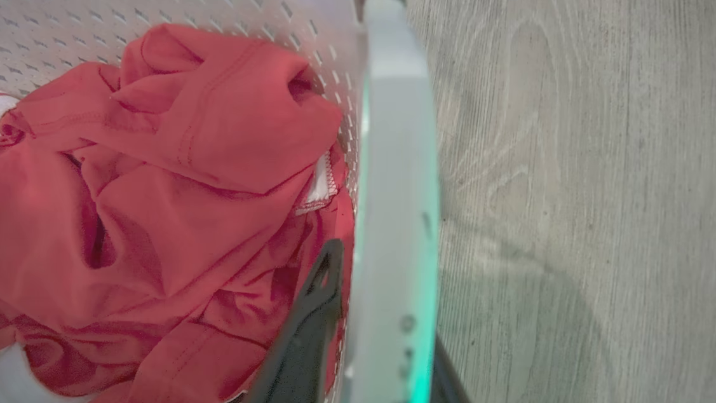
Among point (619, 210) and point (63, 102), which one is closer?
point (63, 102)

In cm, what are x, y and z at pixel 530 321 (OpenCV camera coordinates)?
(10.9, 7.6, 20.0)

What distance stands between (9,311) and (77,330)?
4.2cm

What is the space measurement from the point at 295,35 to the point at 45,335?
207 mm

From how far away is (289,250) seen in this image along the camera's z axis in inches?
6.39

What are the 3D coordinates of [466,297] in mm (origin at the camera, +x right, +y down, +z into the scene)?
(69, 62, 203)

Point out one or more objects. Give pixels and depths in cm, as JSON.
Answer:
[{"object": "crumpled red garment", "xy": [157, 223], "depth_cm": 14.1}, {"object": "laundry basket", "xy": [76, 7], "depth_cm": 13.2}]

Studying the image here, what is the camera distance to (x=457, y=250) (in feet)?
0.678

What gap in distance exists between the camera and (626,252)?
20.0cm

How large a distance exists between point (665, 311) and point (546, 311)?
7.6cm

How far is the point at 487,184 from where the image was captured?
0.210m

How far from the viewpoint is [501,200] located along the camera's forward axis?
208mm

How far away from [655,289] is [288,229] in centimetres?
23.3

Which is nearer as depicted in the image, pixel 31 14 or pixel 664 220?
pixel 31 14

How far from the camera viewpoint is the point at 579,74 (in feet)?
0.699

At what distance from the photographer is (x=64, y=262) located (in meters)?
0.147

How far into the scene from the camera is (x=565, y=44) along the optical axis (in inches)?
8.49

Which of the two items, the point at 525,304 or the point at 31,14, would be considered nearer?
the point at 31,14
